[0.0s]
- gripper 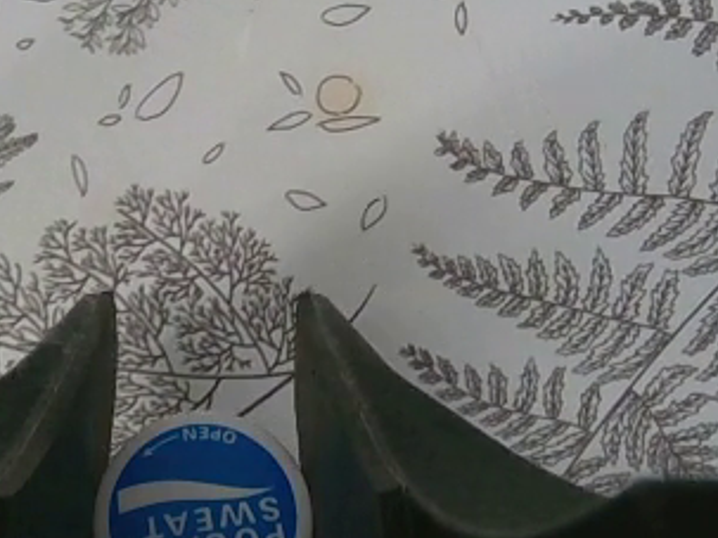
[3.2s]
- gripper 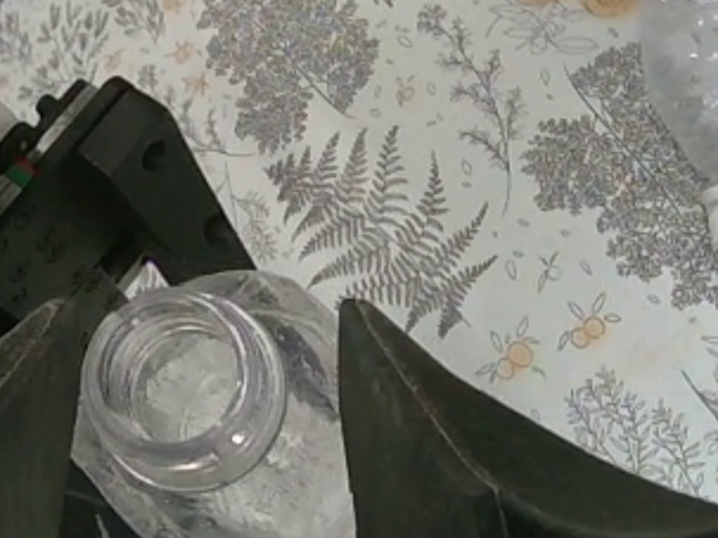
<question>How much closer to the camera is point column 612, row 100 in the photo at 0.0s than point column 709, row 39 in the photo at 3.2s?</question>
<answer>22.9 cm</answer>
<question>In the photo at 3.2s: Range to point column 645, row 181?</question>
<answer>44.3 cm</answer>
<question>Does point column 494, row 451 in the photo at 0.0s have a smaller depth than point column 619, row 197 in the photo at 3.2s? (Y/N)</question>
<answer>Y</answer>
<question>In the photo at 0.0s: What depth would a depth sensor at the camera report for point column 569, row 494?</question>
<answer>8.0 cm</answer>
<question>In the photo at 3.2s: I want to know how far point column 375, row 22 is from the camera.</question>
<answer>53.7 cm</answer>
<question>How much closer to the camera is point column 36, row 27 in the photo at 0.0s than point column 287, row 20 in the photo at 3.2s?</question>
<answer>40.9 cm</answer>
